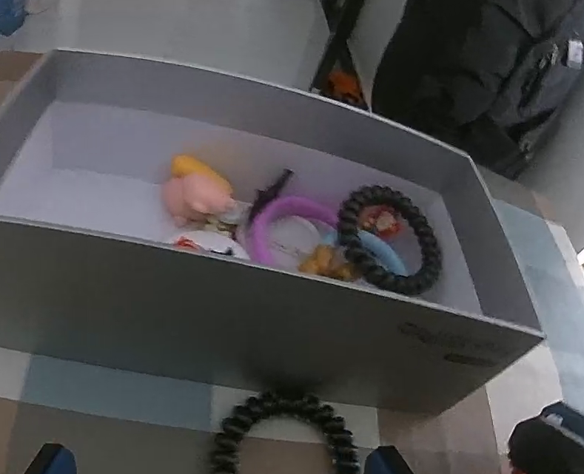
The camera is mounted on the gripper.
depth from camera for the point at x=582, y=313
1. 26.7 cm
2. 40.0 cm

1

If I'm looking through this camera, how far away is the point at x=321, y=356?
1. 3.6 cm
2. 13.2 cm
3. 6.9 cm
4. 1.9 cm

2

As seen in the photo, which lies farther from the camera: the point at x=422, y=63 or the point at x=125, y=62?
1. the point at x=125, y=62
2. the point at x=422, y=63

2

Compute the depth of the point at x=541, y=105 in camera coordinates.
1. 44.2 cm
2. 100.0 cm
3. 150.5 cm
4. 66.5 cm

1

